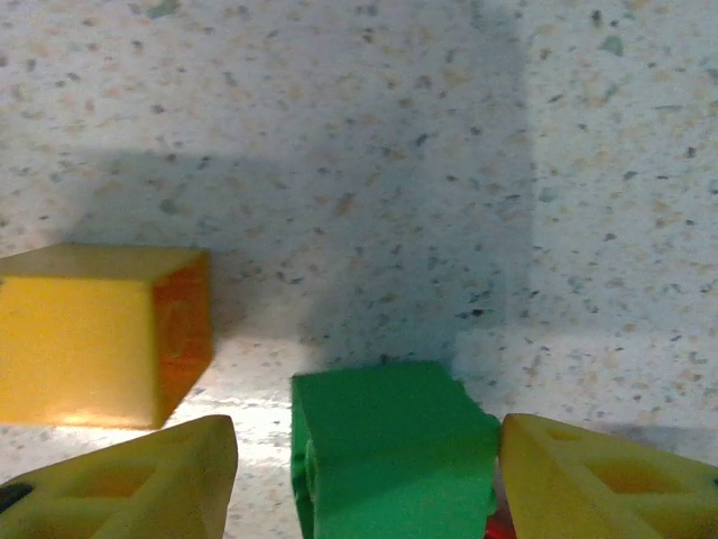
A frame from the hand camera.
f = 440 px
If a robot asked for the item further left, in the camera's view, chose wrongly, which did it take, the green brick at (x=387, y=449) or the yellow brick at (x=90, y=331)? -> the green brick
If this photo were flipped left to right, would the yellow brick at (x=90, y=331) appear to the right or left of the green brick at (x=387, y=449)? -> right
